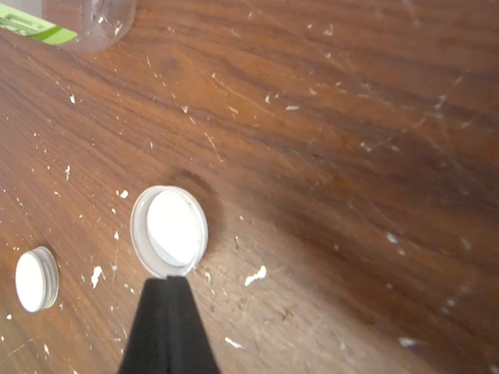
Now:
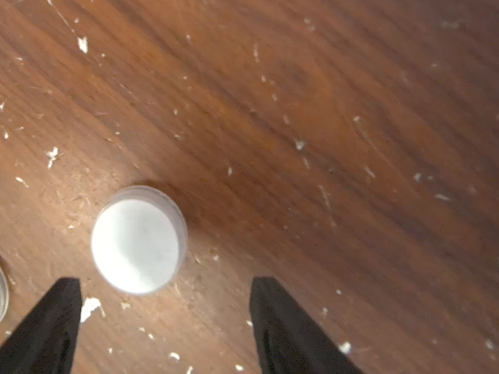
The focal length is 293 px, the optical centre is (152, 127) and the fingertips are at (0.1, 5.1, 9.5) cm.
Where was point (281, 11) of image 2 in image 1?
[155, 30]
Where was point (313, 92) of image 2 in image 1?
[183, 70]
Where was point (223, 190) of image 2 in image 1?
[150, 160]
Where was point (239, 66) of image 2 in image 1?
[142, 74]
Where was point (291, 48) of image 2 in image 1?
[165, 49]
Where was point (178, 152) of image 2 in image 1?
[122, 143]
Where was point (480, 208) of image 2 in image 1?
[325, 105]
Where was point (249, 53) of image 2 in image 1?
[145, 63]
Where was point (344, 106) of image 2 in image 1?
[204, 70]
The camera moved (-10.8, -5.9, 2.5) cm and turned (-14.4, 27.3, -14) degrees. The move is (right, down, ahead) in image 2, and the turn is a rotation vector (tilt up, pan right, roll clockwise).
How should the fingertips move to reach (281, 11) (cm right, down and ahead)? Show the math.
In image 1: (155, 30)
Lens distortion: small
With the camera's turn undone = (155, 30) rotated by (14.4, -27.3, 14) degrees = (37, -93)
Disparity in x = 37 − 281 = -244 px
Pixels from centre = 37 − 152 = -115 px
Depth = (focal length × move right − pixels from centre × move ahead) / disparity = (293 × (-10.8) − (-115) × 2.5) / (-244) = (-3164.4 − (-287.5)) / (-244) = -2876.9 / (-244) = 11.8 cm
Right of the camera ≈ 5.2 cm
Down from the camera ≈ -4.4 cm
Offset = (right, down, depth) − fingertips = (5.2, -4.4, 11.8) − (0.1, 5.1, 9.5) = (5.1, -9.5, 2.3) cm
If I closed now, would that point be between the fingertips? no
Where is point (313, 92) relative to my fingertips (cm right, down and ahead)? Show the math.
In image 1: (183, 70)
Lens distortion: small
With the camera's turn undone = (183, 70) rotated by (14.4, -27.3, 14) degrees = (61, -26)
Disparity in x = 61 − 313 = -252 px
Pixels from centre = 61 − 152 = -91 px
Depth = (focal length × move right − pixels from centre × move ahead) / disparity = (293 × (-10.8) − (-91) × 2.5) / (-252) = (-3164.4 − (-227.5)) / (-252) = -2936.9 / (-252) = 11.7 cm
Right of the camera = (x − centre x) × depth / focal length = (313 − 152) × 11.7 / 293 = 6.4 cm
Down from the camera = (y − centre y) × depth / focal length = (92 − 127) × 11.7 / 293 = -1.4 cm
Offset = (right, down, depth) − fingertips = (6.4, -1.4, 11.7) − (0.1, 5.1, 9.5) = (6.3, -6.5, 2.2) cm
If I closed now, would that point be between the fingertips? no
